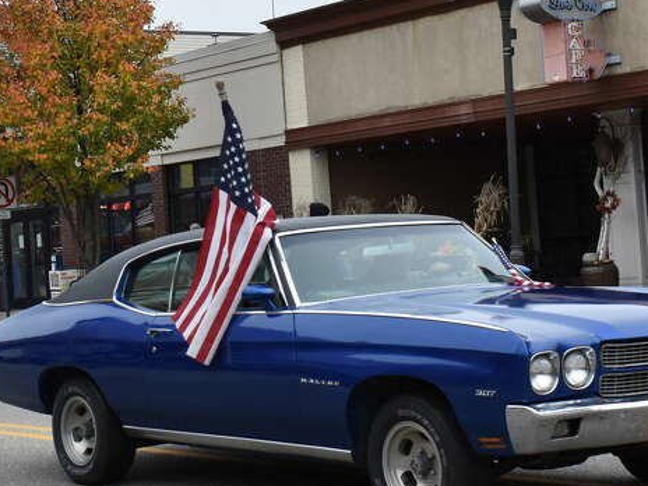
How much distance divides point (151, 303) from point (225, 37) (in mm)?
40179

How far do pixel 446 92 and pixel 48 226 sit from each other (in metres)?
12.2

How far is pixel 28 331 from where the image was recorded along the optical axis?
9545mm

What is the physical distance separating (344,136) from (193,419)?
60.9 ft

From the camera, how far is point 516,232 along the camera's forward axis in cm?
1802

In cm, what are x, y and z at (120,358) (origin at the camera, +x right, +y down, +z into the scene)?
(-117, 66, 876)

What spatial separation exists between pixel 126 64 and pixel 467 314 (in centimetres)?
2024

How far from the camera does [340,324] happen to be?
7396 millimetres

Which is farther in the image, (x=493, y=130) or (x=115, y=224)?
(x=115, y=224)

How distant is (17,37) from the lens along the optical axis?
26.4 meters

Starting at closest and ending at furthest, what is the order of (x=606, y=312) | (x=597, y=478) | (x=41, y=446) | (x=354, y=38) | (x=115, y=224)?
(x=606, y=312)
(x=597, y=478)
(x=41, y=446)
(x=354, y=38)
(x=115, y=224)

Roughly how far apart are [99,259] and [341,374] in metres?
23.6

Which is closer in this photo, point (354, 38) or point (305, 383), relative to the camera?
point (305, 383)

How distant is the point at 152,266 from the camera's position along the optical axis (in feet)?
29.5

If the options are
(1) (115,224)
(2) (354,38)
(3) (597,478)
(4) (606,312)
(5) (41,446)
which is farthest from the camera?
(1) (115,224)

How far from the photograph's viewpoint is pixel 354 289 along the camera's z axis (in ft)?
25.9

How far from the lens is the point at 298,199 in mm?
27647

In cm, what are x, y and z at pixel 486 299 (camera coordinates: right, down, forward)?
(80, 28, 757)

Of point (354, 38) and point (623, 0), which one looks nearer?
point (623, 0)

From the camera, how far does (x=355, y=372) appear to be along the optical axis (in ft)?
23.6

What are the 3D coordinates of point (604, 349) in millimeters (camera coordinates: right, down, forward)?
(1210, 460, 6728)

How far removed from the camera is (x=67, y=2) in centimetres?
2675

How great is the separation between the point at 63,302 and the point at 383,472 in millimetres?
3076
